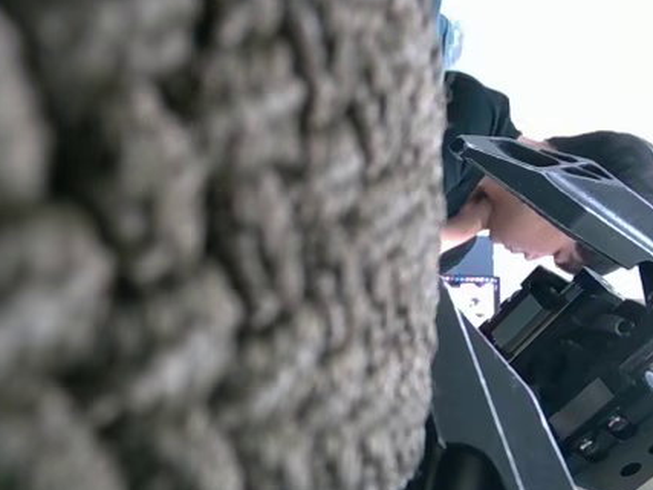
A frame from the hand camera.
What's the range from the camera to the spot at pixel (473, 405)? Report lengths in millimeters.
Approximately 66mm
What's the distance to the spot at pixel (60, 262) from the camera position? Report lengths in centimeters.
Approximately 4.3cm
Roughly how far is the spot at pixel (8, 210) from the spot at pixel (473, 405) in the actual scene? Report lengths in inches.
Approximately 2.0in
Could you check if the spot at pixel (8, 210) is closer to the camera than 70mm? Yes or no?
Yes
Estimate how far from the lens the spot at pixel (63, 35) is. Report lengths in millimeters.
Approximately 41mm
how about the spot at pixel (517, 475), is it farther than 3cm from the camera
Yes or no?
Yes
